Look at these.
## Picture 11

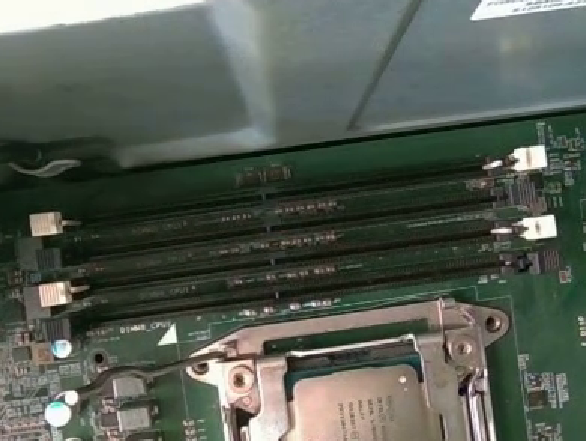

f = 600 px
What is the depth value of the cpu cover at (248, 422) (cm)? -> ~18.4 cm
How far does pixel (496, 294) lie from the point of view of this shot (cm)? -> ~18.9 cm
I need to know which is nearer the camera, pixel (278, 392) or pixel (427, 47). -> pixel (427, 47)
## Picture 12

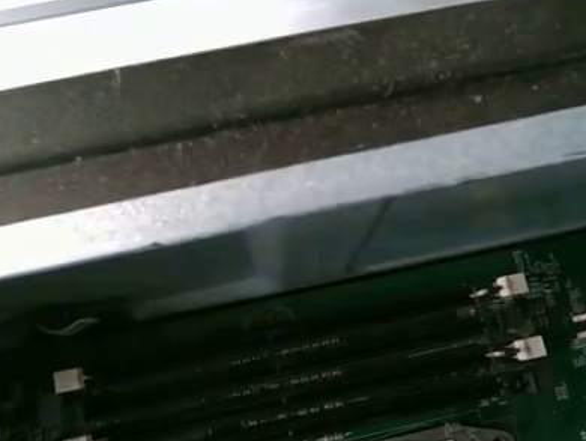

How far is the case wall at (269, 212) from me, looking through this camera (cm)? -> ~5.9 cm
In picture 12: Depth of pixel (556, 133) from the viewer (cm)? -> ~6.1 cm
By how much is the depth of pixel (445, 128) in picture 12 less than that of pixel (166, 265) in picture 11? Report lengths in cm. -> 12.7 cm
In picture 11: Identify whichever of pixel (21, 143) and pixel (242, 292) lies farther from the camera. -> pixel (242, 292)
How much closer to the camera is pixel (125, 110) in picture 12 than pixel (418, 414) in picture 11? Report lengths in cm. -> 12.1 cm
